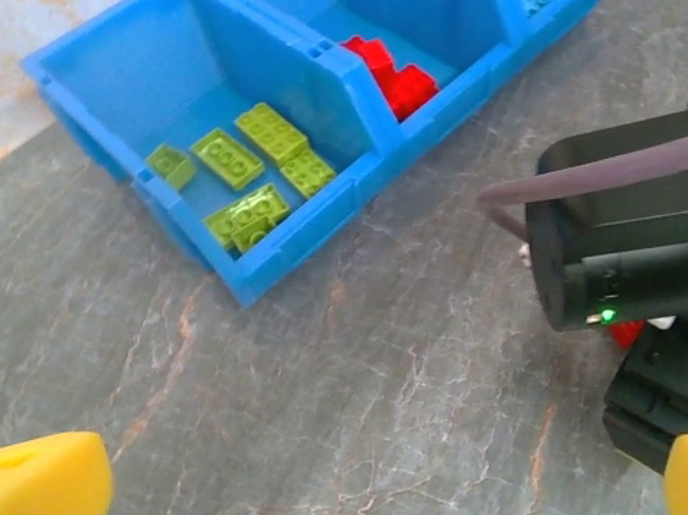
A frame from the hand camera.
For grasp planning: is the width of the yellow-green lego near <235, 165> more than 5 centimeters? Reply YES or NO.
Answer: NO
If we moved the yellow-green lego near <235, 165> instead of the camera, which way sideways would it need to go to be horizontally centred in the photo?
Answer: right
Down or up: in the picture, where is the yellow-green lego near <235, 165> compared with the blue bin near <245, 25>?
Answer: down
